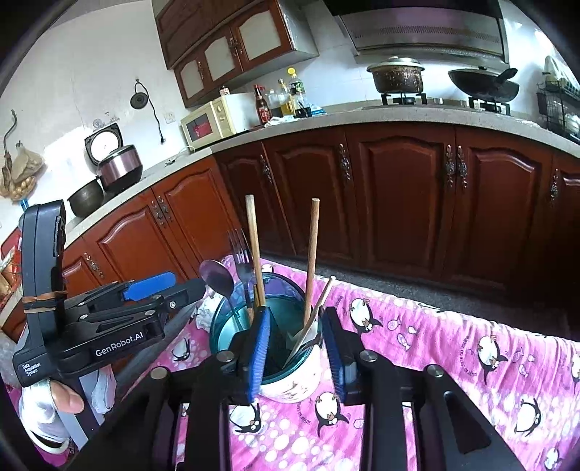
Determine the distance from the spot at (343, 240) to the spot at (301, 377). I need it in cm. 89 centimetres
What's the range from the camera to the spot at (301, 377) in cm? 20 centimetres
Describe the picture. In a kitchen with dark wooden cabinets, black robot grippers are around a container of utensils on a patterned tablecloth, with pots and a microwave on the counter behind.
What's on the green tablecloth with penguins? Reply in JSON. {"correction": "the penguin tablecloth is pink, not green", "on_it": "a container holding utensils"}
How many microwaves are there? Just one
